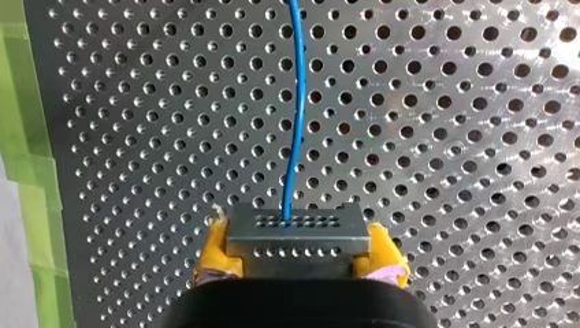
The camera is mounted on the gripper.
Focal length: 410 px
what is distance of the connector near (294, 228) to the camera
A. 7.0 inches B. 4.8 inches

B. 4.8 inches

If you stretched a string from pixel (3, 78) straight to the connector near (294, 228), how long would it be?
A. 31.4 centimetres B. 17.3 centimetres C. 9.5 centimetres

A. 31.4 centimetres

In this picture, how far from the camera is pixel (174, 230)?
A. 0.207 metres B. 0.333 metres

B. 0.333 metres

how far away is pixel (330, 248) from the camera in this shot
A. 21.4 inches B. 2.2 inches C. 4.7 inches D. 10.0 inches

C. 4.7 inches

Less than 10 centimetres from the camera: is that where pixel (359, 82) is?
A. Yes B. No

B. No

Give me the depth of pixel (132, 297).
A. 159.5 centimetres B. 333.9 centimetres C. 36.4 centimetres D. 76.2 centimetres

C. 36.4 centimetres

